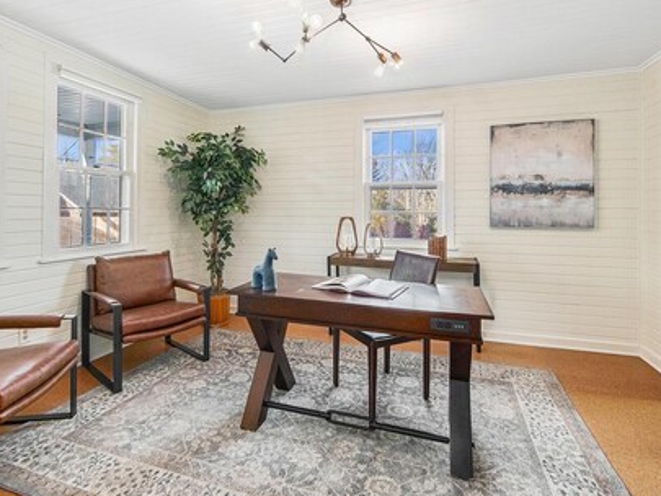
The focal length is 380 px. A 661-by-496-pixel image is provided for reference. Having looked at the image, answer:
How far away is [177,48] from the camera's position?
2.94 m

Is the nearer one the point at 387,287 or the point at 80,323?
the point at 387,287

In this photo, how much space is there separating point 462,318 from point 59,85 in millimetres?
3433

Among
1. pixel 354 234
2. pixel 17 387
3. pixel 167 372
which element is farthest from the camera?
pixel 354 234

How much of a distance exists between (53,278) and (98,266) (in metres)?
0.31

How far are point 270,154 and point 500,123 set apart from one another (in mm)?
2541

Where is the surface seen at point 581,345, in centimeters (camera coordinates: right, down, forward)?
(230, 86, 368)

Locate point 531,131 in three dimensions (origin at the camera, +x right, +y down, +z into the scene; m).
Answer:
(1.90, -1.13, 3.58)

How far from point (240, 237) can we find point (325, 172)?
1348 mm

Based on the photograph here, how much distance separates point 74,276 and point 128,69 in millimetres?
1938

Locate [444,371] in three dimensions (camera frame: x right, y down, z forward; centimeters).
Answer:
(88, 93, 313)

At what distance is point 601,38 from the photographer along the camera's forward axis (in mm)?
2733

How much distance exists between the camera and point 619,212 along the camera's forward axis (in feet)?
11.5

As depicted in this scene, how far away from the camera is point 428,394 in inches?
107

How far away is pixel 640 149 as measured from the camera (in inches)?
133

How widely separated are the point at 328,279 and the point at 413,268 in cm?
71

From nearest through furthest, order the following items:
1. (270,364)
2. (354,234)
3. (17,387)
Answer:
1. (17,387)
2. (270,364)
3. (354,234)

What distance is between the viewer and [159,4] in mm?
2272

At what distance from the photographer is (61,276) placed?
3.04m

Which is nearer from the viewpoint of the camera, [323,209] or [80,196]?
[80,196]

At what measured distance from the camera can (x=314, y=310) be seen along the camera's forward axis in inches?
83.5

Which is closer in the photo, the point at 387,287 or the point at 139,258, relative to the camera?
the point at 387,287

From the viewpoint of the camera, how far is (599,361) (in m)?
3.42
